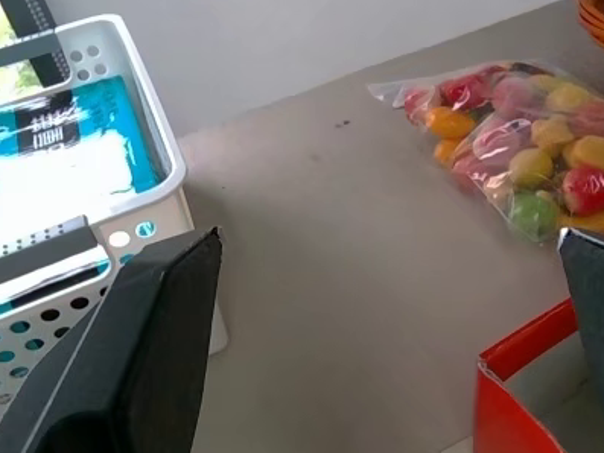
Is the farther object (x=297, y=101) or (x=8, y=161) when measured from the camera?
(x=297, y=101)

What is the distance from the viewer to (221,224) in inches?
17.80

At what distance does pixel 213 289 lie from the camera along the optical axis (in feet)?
0.33

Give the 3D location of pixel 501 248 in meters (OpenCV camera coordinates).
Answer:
(0.126, 0.014, 0.372)

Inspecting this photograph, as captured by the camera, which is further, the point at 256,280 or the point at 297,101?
the point at 297,101

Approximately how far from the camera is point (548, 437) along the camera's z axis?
0.20 metres

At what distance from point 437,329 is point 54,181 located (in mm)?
234

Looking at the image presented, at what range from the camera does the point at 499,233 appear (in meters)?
0.38

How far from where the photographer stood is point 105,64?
408 millimetres

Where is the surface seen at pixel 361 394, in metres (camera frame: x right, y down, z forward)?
(0.031, 0.089, 0.316)

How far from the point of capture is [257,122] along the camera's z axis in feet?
1.90

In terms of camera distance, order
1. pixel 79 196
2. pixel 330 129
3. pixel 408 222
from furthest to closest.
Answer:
1. pixel 330 129
2. pixel 408 222
3. pixel 79 196

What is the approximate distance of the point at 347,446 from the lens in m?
0.30

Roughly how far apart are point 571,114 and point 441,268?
13.8 centimetres

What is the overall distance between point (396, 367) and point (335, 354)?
0.116 ft

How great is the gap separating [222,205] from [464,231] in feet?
0.62

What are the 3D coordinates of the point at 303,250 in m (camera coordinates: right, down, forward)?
(0.001, 0.016, 0.408)

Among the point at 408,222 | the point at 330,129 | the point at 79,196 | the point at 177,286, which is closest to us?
the point at 177,286

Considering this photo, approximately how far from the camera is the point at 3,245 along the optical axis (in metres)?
0.26

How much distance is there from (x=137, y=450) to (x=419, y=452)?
24.8cm

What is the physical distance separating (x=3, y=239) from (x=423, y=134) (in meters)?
0.31

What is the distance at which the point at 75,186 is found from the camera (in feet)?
1.12

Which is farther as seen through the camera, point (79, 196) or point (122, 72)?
point (122, 72)
